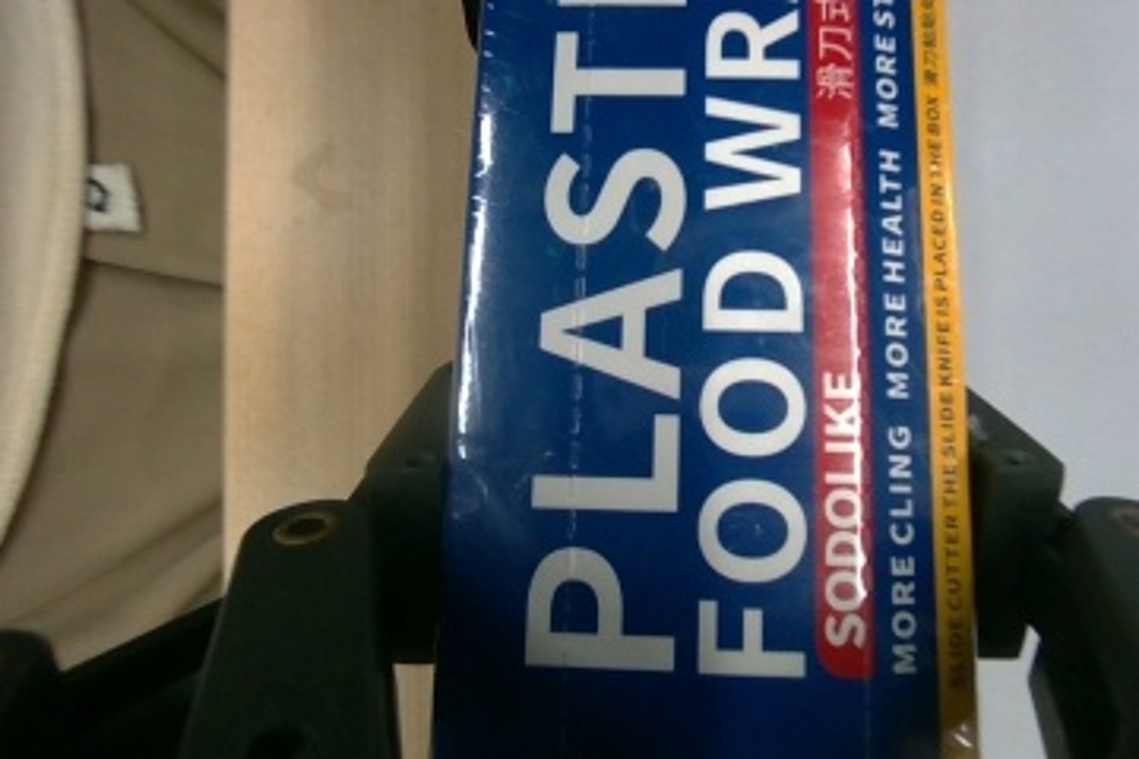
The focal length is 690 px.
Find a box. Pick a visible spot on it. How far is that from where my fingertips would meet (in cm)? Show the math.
Where the fingertips would meet: at (698, 432), depth ≈ 11.2 cm
Box: at (707, 539), depth ≈ 7.0 cm
Ahead = object depth − fingertip depth = 7.0 − 11.2 = -4.2 cm
Right of the fingertips ≈ -0.2 cm
Down from the fingertips ≈ 0.8 cm
Straight-line distance = √(ahead² + right² + down²) = √((-4.2)² + (-0.2)² + 0.8²) = 4.3 cm
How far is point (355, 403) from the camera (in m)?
0.182
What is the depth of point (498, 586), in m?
0.071
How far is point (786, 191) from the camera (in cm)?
7.5
